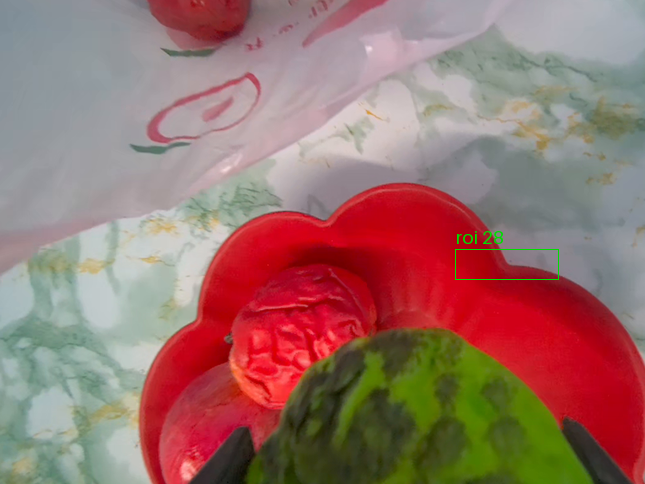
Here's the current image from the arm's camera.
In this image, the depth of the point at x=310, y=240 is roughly 0.212 m.
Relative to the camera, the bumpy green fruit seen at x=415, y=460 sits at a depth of 0.064 m.
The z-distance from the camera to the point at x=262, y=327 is 0.192 m.
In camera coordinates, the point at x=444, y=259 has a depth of 0.195 m.
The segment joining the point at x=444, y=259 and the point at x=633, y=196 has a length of 0.098 m.
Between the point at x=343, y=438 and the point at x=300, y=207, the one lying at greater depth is the point at x=300, y=207.
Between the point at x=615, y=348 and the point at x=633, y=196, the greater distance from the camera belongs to the point at x=633, y=196.
